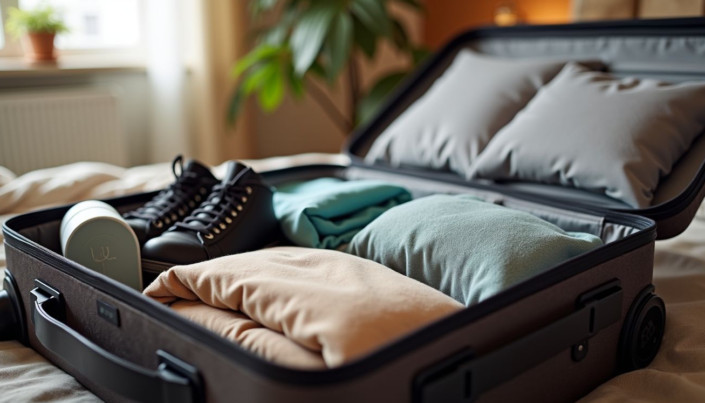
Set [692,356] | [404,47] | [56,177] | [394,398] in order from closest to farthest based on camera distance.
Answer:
[394,398] → [692,356] → [56,177] → [404,47]

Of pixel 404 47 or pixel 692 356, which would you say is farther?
pixel 404 47

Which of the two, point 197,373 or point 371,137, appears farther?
point 371,137

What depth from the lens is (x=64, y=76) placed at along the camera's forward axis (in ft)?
8.56

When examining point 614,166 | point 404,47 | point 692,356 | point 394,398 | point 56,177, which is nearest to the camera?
point 394,398

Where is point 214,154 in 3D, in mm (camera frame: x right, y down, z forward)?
(-627, -213, 2883)

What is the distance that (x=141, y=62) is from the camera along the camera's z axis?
2892mm

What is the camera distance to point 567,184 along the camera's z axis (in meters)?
1.15

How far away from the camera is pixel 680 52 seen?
1222 mm

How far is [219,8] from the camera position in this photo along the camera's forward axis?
2850 millimetres

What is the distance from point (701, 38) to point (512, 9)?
6.09 ft

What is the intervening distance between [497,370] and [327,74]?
1.84 meters

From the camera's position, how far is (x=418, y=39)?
3.52m

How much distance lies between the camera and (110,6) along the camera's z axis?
282 centimetres

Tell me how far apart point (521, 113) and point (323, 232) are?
1.72 ft

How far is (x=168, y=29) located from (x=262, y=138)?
0.76m

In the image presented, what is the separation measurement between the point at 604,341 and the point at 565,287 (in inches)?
5.6

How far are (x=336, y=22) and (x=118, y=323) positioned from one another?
1.70 m

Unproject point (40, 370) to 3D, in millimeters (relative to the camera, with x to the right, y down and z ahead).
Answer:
(-402, 217, 818)

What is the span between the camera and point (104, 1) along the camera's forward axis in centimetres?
281

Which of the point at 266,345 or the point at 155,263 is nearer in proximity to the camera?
the point at 266,345

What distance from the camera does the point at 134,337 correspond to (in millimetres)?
672

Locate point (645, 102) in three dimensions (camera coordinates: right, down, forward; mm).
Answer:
(515, -174, 1111)
